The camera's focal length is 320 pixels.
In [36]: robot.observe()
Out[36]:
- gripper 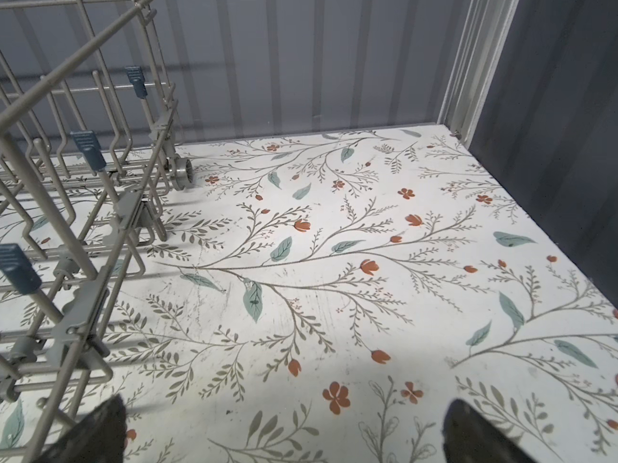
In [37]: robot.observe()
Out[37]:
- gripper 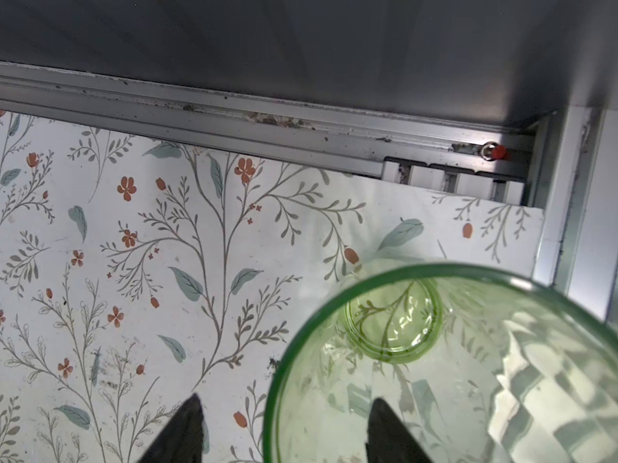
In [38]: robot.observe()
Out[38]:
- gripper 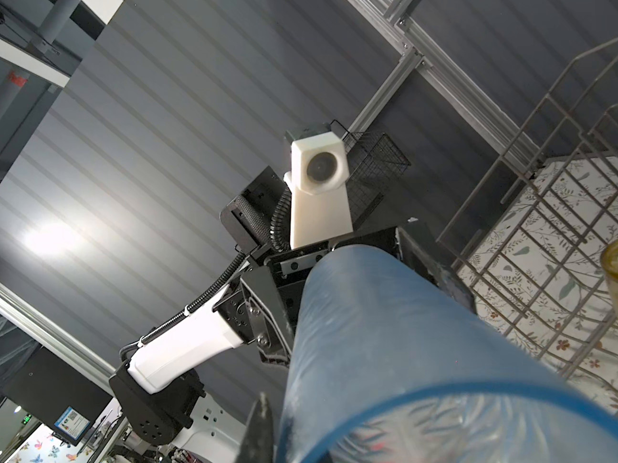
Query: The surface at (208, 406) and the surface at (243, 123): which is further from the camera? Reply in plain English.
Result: The surface at (243, 123) is farther.
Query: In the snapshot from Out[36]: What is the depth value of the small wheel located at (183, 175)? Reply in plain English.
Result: About 0.320 m from the camera.
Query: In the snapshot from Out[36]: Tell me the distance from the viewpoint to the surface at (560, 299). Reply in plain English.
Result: 0.252 m from the camera.
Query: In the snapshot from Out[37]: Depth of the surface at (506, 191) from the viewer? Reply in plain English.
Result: 0.215 m.
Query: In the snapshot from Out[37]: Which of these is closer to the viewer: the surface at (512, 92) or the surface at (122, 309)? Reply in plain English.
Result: The surface at (512, 92) is nearer.
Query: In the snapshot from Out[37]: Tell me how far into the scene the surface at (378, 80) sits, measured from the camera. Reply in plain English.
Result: Maybe 0.202 m.
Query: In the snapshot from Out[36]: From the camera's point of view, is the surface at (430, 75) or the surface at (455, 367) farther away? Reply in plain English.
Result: The surface at (430, 75), by depth.
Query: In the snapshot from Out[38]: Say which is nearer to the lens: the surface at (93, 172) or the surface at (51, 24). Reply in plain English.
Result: Looks like the surface at (93, 172).
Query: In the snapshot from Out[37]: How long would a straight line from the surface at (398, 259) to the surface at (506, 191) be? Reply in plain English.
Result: approx 0.081 m
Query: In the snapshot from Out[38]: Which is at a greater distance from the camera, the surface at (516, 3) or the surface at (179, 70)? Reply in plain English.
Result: The surface at (179, 70) is further away.
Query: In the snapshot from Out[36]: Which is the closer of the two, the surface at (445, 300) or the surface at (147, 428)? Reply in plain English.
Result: The surface at (147, 428).
